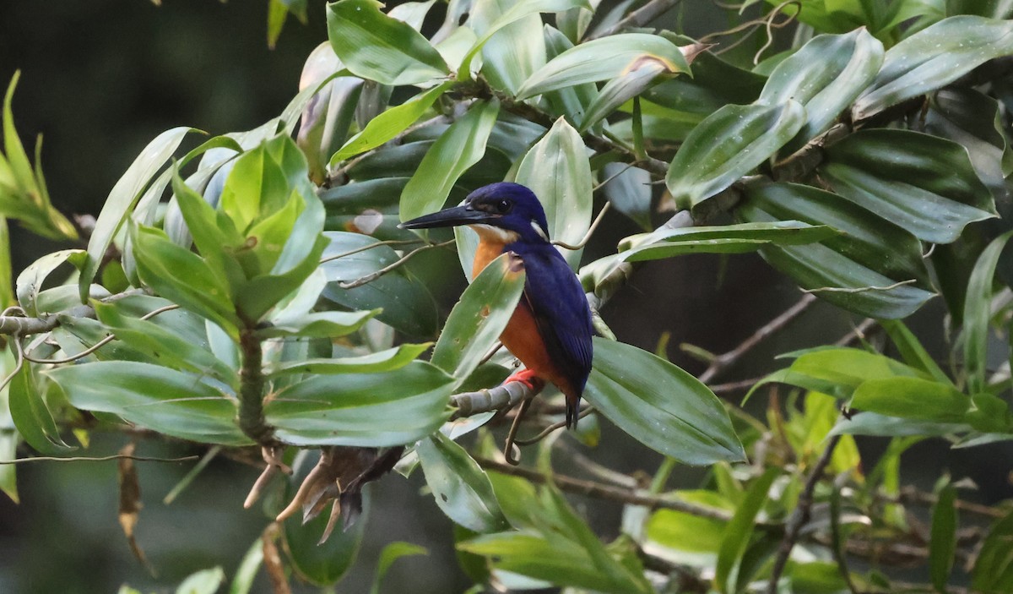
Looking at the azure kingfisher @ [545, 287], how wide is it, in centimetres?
approx. 5.0 centimetres
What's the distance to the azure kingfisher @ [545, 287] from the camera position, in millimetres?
approx. 687 millimetres
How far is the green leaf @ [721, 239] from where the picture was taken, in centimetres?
approx. 63.0 centimetres
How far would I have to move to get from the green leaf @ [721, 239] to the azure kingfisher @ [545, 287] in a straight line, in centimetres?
approx. 10.2 centimetres
